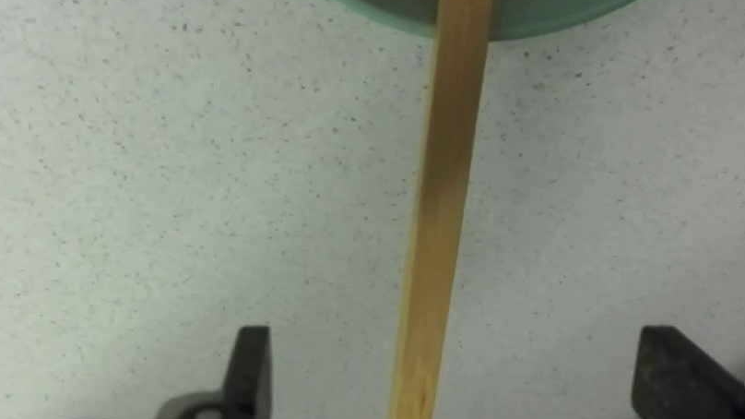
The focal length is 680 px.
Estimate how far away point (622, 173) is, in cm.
35.4
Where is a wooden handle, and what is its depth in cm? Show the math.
Location: (445, 129)
Opposite edges: (416, 199), (464, 205)
Apparent span = √((464 − 416)² + (205 − 199)²) = 48 px
Physical span ≈ 1.4 cm
Depth = focal length × physical span ÷ apparent span = 680 × 1.4 ÷ 48 = 19.8 cm
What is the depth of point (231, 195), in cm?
34.4
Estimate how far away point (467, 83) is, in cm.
18.5
